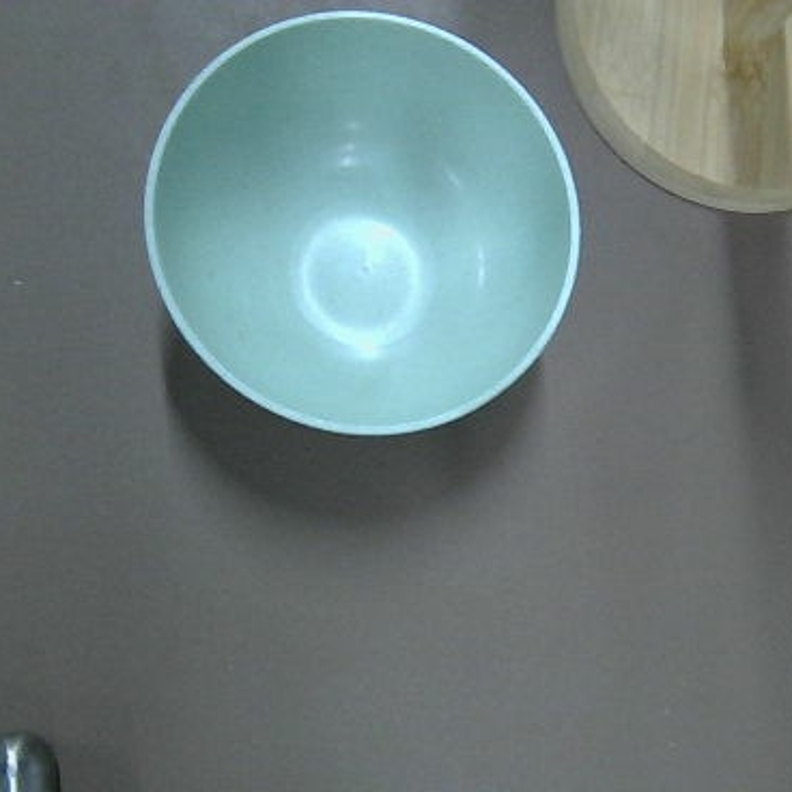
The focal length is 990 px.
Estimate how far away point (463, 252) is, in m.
0.350
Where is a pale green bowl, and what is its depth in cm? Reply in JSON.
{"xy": [362, 220], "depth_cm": 35.4}
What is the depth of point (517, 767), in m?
0.359
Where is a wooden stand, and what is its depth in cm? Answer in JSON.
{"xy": [750, 106], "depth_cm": 37.7}
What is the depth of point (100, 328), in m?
0.348
